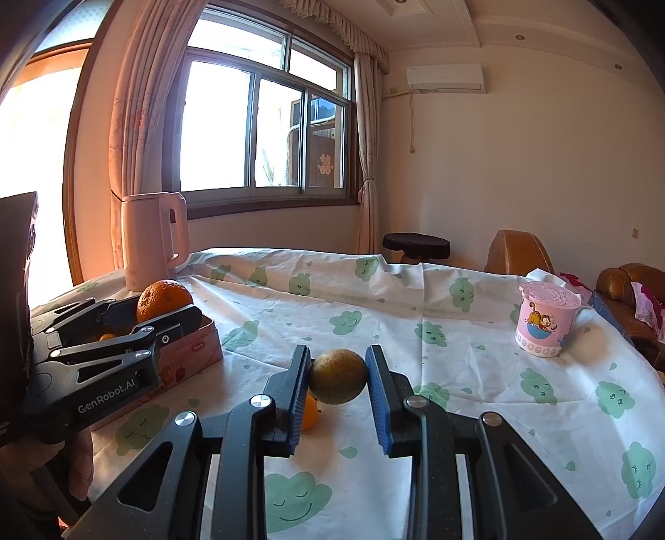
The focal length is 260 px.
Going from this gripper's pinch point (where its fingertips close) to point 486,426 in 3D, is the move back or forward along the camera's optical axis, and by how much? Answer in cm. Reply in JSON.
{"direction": "back", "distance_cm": 7.1}

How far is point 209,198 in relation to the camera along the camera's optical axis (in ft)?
4.193

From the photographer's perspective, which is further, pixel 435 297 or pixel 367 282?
pixel 367 282

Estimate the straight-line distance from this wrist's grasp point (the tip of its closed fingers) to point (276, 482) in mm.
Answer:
111

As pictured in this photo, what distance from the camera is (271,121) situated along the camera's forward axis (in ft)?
4.962

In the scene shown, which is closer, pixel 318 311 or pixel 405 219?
pixel 318 311

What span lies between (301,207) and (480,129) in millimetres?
1834

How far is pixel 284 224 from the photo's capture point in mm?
1733

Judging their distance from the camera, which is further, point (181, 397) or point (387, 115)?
point (387, 115)

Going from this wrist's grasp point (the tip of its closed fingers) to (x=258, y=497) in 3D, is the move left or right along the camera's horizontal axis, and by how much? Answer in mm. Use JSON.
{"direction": "left", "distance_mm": 19}

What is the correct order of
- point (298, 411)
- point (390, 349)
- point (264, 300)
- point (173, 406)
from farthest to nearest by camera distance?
point (264, 300) > point (390, 349) > point (173, 406) > point (298, 411)

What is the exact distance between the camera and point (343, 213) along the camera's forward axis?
7.452 feet

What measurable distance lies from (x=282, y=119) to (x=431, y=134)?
1456 millimetres

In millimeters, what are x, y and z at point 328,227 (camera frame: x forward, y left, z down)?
(2141, 54, -501)

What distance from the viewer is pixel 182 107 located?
0.920 m

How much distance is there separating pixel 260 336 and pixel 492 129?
8.452 feet

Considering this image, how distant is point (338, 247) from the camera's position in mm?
2297

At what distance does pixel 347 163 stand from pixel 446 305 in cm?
218.4

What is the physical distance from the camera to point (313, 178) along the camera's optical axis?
6.594 feet

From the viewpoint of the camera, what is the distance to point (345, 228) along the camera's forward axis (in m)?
2.327

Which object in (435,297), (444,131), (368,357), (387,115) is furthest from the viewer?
(387,115)

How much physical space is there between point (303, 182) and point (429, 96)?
1.637m

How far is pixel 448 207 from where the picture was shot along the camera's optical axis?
2208mm

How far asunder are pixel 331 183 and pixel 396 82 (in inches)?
56.03

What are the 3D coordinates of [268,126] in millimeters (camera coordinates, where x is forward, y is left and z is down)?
(1511, 472, -1130)

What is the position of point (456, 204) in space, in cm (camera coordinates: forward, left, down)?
(215.3, -116.1, -78.4)

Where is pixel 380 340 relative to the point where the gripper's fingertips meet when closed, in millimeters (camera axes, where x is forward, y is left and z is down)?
(191, -56, 34)
